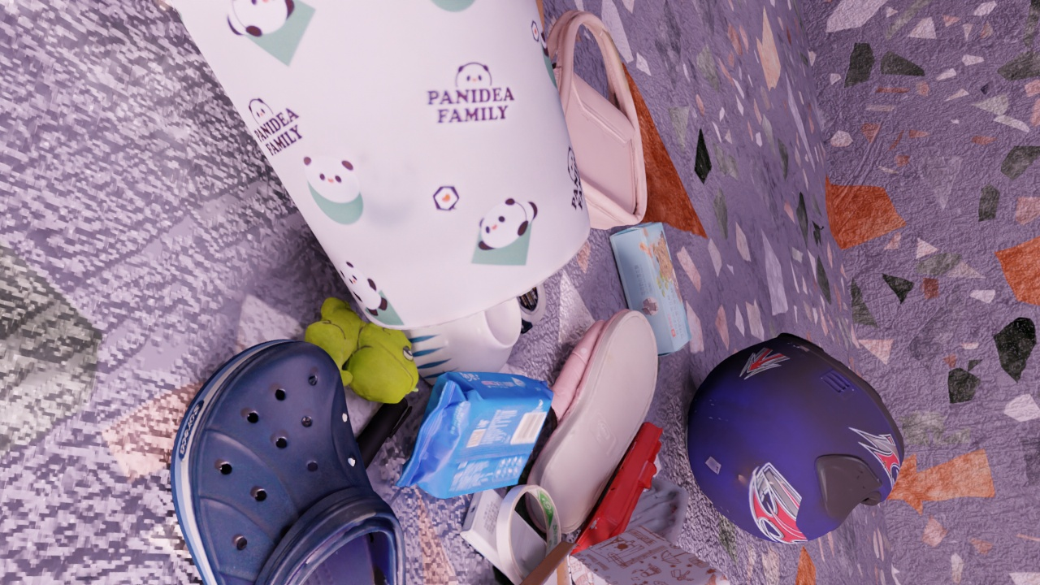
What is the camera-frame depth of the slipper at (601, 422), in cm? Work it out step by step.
Opposite edges: (644, 316), (548, 493)
Physical size across the line of sight ≈ 21.2 cm
Apparent size = √((644 - 548)² + (493 - 316)²) = 201 px
Focal length ≈ 750 px
Depth = focal length × physical size / apparent size = 750 × 21.2 / 201 = 79.1 cm
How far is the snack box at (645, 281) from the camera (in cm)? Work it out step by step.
Opposite edges: (634, 225), (669, 354)
Physical size across the line of sight ≈ 17.9 cm
Apparent size = √((669 - 634)² + (354 - 225)²) = 134 px
Depth = focal length × physical size / apparent size = 750 × 17.9 / 134 = 100.2 cm
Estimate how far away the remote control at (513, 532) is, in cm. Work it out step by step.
Opposite edges: (517, 486), (517, 584)
Physical size across the line of sight ≈ 8.7 cm
Apparent size = 584 - 486 = 98 px
Depth = focal length × physical size / apparent size = 750 × 8.7 / 98 = 66.6 cm
